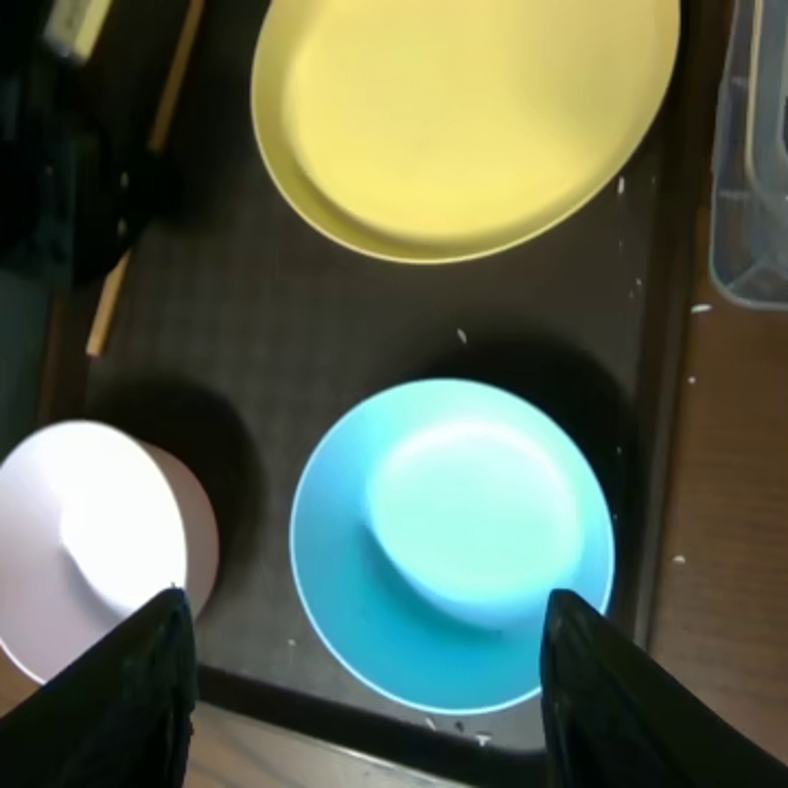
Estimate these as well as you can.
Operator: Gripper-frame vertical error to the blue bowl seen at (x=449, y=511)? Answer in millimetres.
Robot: Down 101 millimetres
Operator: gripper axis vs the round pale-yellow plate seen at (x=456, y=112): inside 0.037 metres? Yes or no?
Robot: No
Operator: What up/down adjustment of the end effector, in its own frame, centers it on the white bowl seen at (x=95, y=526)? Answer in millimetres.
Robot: Down 141 millimetres
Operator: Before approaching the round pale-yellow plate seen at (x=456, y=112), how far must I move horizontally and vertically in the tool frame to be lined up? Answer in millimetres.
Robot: Right 42 millimetres, then up 53 millimetres
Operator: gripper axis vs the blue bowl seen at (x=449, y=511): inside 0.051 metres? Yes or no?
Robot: No
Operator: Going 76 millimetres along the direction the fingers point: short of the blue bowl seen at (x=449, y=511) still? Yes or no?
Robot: Yes
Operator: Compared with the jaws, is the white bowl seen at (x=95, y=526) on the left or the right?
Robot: Left
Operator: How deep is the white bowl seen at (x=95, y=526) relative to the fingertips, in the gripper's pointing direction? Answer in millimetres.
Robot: 227 millimetres
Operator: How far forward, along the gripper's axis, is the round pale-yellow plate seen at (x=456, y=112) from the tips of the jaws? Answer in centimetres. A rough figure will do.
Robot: 27 centimetres
